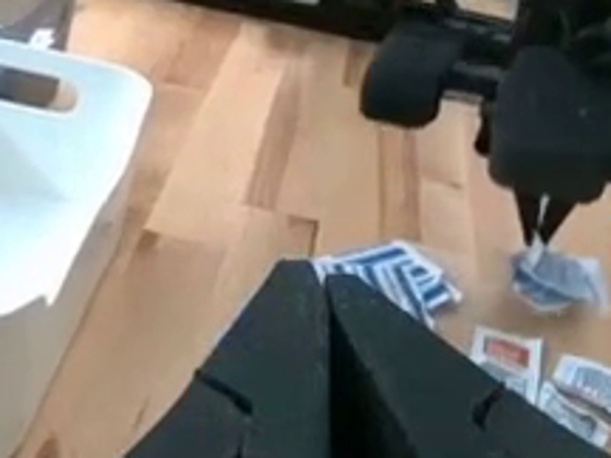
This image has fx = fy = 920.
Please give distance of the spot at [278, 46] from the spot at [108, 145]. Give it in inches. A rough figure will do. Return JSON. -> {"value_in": 12}
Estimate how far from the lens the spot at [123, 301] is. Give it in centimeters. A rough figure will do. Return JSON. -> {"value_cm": 45}
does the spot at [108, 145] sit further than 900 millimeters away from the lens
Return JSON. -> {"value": false}
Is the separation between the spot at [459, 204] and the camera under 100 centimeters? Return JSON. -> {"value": true}
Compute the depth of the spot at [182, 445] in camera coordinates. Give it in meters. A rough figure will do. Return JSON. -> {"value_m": 0.07}
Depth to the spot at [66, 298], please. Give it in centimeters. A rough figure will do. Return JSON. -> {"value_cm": 36}
